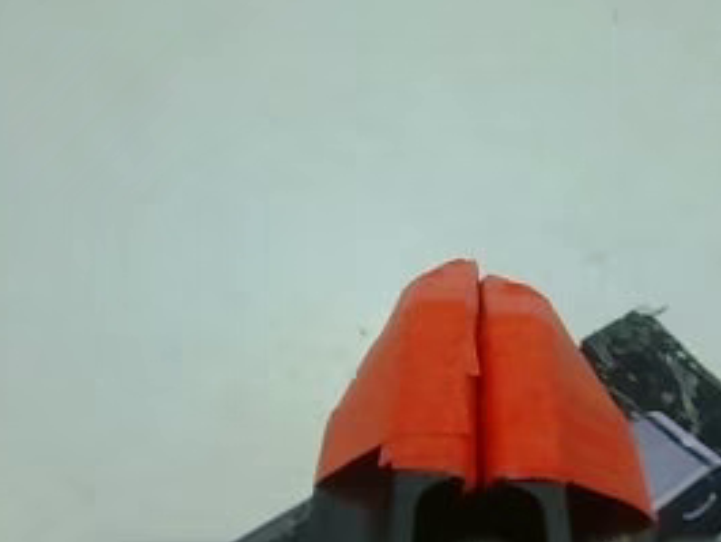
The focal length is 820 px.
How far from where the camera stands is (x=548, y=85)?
24.7cm

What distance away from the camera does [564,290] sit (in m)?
0.183

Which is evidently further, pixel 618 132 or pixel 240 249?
pixel 618 132

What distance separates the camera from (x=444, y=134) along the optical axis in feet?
0.735

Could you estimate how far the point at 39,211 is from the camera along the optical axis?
0.622 feet

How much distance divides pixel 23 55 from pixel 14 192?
0.056 m

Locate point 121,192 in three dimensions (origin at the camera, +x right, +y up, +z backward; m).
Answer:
(-0.053, 0.017, -0.196)

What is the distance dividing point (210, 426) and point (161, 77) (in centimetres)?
11.5

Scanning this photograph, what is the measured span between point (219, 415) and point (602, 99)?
155mm

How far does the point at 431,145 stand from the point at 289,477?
0.354 ft

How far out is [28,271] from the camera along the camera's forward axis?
0.176 m

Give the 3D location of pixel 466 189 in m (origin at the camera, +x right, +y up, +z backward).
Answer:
(0.027, 0.020, -0.207)

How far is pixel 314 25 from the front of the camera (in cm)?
25.9

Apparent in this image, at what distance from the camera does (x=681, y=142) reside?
233 mm

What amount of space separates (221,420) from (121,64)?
0.399 ft

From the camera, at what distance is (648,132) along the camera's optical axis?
0.235 m

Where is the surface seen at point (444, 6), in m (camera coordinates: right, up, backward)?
(0.028, 0.085, -0.276)

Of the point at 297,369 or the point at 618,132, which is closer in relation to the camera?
the point at 297,369

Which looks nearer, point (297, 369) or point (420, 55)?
point (297, 369)

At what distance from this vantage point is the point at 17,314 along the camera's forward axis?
0.549ft

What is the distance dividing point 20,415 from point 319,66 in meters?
0.133
